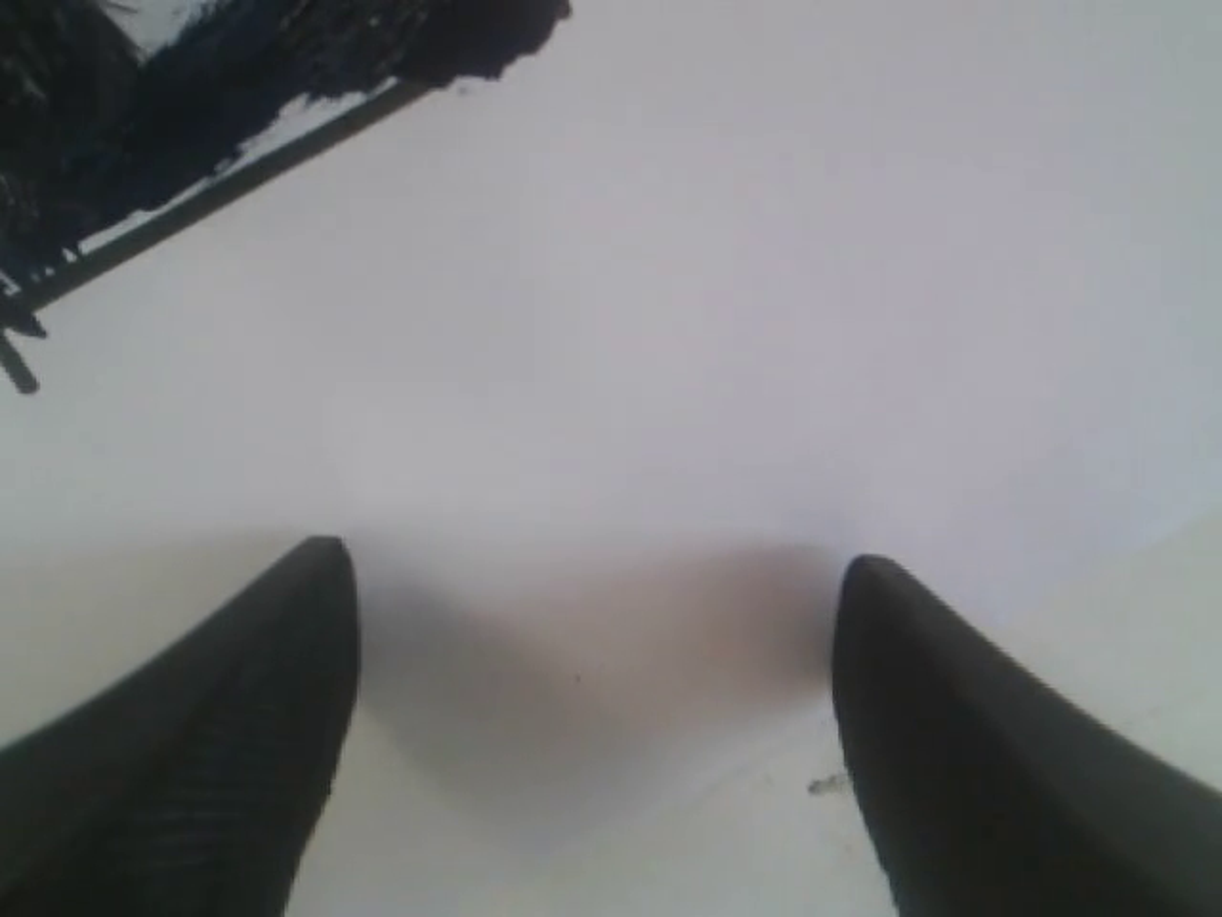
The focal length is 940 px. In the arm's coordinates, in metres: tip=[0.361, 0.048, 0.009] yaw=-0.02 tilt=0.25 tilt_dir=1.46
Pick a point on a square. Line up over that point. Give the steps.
Square: pixel (212, 98)
Where the gripper would land: (602, 644)
Gap right in the image ≈ -0.050 m
Gap up in the image ≈ 0.070 m
Image right, in the arm's axes = (cos(yaw), sin(yaw)) = (cos(-0.02), sin(-0.02)) = (1.000, -0.020)
Image up, in the arm's axes = (-sin(yaw), cos(yaw)) = (0.020, 1.000)
Move = gap right × image right + gap up × image up = -0.050 × (1.000, -0.020) + 0.070 × (0.020, 1.000) = (-0.049, 0.071) m
Goal = tip + move = (0.361, 0.048) + (-0.049, 0.071) = (0.312, 0.119) m
Distance to move = √((-0.049)² + 0.071²) = 0.086 m
Lined up already (within 0.02 m)? 0.086 ≥ 0.02, so no
